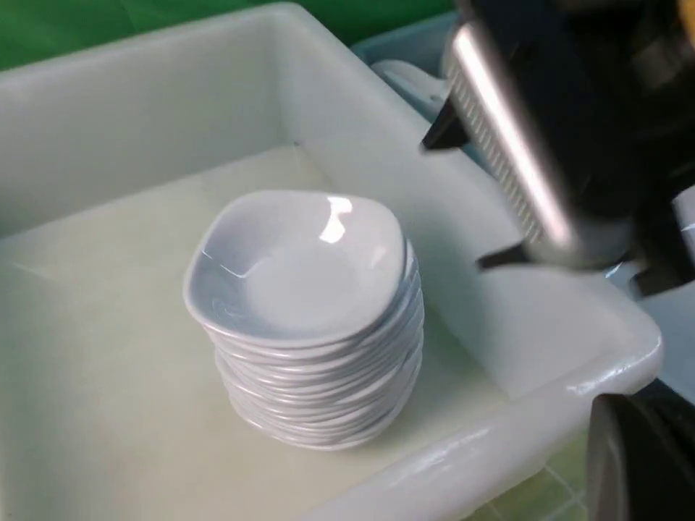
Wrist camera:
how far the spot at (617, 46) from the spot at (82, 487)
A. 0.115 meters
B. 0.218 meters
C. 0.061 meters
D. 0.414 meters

D. 0.414 meters

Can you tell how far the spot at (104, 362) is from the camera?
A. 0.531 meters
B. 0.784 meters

A. 0.531 meters

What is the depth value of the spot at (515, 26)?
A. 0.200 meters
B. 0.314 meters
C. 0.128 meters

A. 0.200 meters

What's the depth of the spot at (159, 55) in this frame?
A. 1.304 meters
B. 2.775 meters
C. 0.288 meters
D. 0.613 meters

D. 0.613 meters

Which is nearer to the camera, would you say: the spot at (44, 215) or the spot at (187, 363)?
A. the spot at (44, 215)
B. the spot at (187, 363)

B. the spot at (187, 363)

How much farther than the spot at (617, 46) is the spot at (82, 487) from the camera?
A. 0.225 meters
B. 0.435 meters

A. 0.225 meters

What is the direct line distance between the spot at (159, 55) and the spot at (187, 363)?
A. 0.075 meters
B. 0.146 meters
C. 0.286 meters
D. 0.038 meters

C. 0.286 meters

